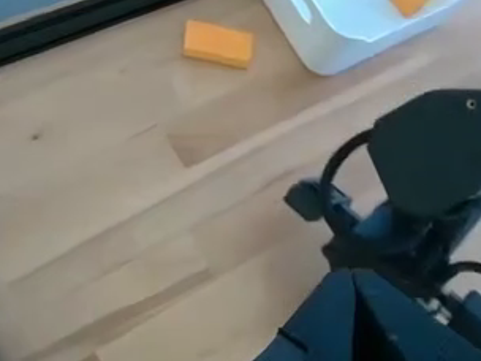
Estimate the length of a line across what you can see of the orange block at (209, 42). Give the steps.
Real size ≈ 6.3 cm
Opposite edges: (184, 36), (252, 52)
Size in the image = √((252 - 184)² + (52 - 36)²) = 70 px
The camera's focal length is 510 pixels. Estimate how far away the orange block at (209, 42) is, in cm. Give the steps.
Distance = focal length · real size / size in the image = 510 · 6.3 / 70 = 45.9 cm
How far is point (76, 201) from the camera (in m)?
0.41
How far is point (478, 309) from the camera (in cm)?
33.7
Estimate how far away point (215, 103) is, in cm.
46.8
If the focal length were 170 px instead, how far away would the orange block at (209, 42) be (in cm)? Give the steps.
Distance = focal length · real size / size in the image = 170 · 6.3 / 70 = 15.3 cm
